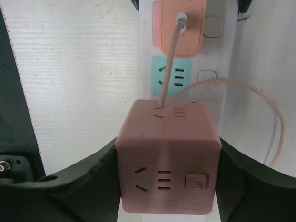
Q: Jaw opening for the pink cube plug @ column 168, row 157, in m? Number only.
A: 0.055
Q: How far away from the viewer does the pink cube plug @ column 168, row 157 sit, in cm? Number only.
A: 11.0
